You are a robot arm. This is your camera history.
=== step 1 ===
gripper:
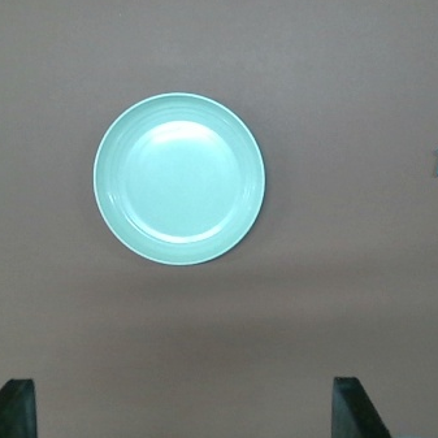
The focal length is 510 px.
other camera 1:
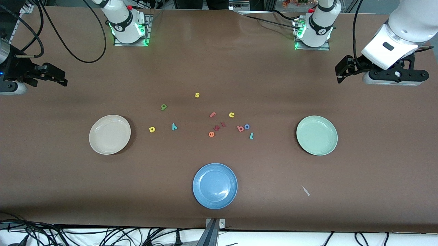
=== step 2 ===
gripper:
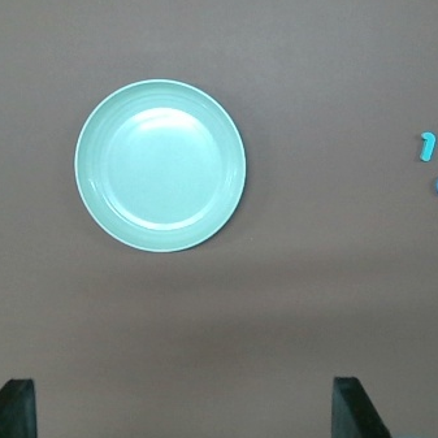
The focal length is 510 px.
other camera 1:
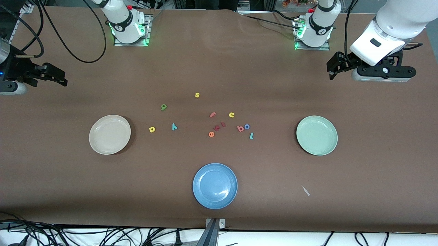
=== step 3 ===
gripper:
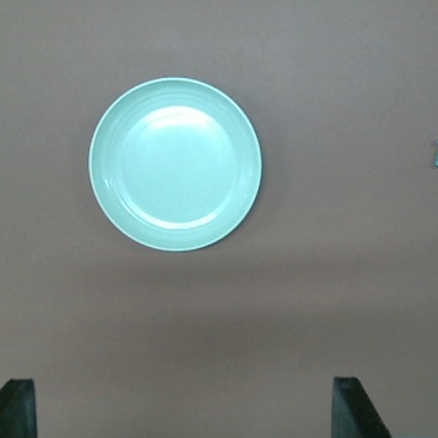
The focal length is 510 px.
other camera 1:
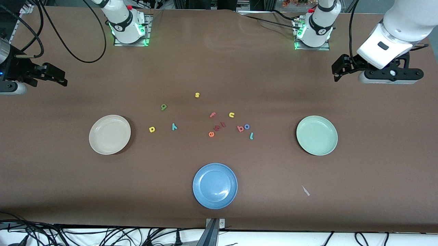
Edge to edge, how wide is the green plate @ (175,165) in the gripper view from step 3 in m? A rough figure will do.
0.20 m
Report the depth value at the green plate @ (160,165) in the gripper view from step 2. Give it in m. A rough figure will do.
0.60 m
